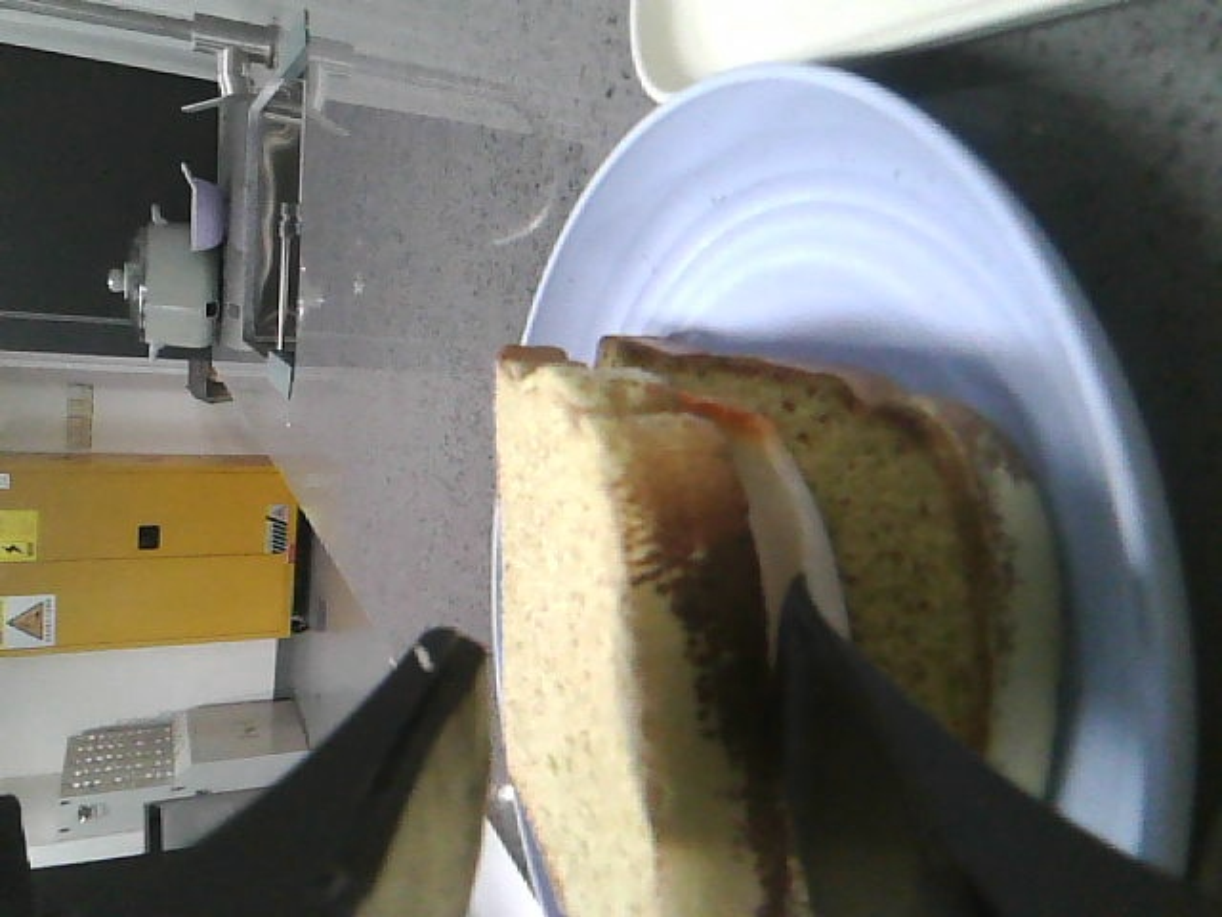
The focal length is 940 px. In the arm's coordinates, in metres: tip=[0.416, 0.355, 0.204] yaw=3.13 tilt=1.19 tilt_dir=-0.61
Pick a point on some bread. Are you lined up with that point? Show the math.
Bread: pixel (930, 507)
Spot straight below the gripper: (633, 694)
Error right in the image: about 0.000 m
Error up in the image: about 0.025 m
Image right, in the arm's axes = (cos(yaw), sin(yaw)) = (cos(3.13), sin(3.13)) = (-1.000, 0.012)
Image up, in the arm's axes = (-sin(yaw), cos(yaw)) = (-0.012, -1.000)
Move = error right * image right + error up * image up = 0.000 * (-1.000, 0.012) + 0.025 * (-0.012, -1.000) = (0.000, -0.025) m
Goal = tip + move = (0.416, 0.355) + (0.000, -0.025) = (0.416, 0.330) m
Distance to move = sqrt(0.000^2 + (-0.025)^2) = 0.025 m
Lined up (within 0.02 m)? 0.025 >= 0.02, so no
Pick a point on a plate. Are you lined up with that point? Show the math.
Plate: pixel (787, 214)
Spot straight below the gripper: (633, 694)
Error right in the image: about -0.048 m (measured parallel to the ground, though from here the point appears right of the landing spot)
Error up in the image: about 0.093 m
Image right, in the arm's axes = (cos(yaw), sin(yaw)) = (cos(3.13), sin(3.13)) = (-1.000, 0.012)
Image up, in the arm's axes = (-sin(yaw), cos(yaw)) = (-0.012, -1.000)
Move = error right * image right + error up * image up = -0.048 * (-1.000, 0.012) + 0.093 * (-0.012, -1.000) = (0.047, -0.094) m
Goal = tip + move = (0.416, 0.355) + (0.047, -0.094) = (0.463, 0.261) m
Distance to move = sqrt(0.047^2 + (-0.094)^2) = 0.105 m
Lined up (within 0.02 m)? 0.105 >= 0.02, so no
